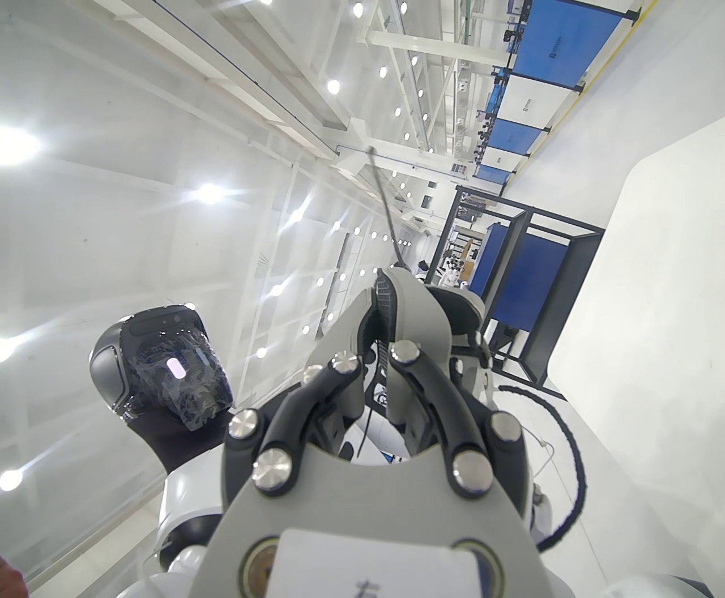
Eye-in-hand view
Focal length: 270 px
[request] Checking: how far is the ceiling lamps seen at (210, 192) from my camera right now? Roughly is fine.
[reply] 345 cm
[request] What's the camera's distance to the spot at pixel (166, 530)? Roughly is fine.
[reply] 32 cm
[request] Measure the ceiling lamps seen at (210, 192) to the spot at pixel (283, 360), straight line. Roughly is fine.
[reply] 379 cm
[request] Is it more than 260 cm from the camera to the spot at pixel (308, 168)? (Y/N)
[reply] Y
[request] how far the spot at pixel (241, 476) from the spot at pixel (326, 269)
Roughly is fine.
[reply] 641 cm
